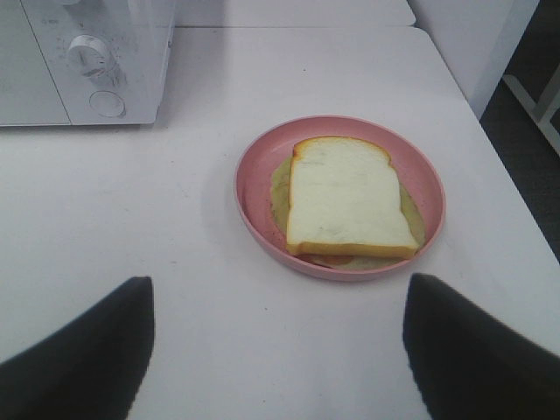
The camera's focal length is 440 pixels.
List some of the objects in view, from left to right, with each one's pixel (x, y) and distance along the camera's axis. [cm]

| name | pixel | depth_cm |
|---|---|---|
| gray appliance with knob | [63, 62] | 43.8 |
| pink plate | [255, 168] | 47.0 |
| white bread slice | [345, 198] | 39.8 |

